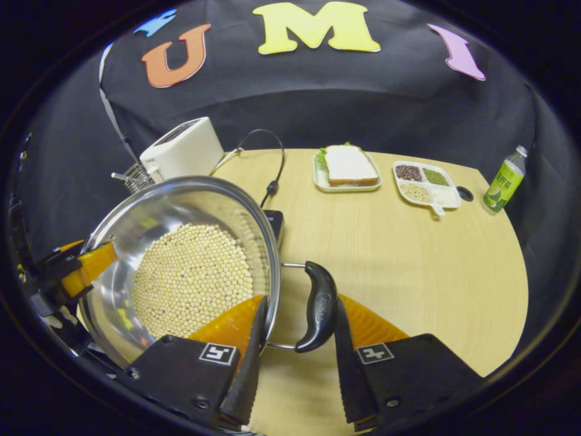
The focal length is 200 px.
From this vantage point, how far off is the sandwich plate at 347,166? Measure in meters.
It's roughly 0.40 meters from the lens.
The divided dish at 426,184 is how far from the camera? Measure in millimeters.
Maybe 361 millimeters.
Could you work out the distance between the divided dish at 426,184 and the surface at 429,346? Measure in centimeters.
Somewhere around 42 centimeters.
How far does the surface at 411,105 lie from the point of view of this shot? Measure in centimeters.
Around 42 centimeters.
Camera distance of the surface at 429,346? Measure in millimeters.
Somewhere near 51 millimeters.
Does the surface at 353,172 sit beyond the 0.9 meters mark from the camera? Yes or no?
no
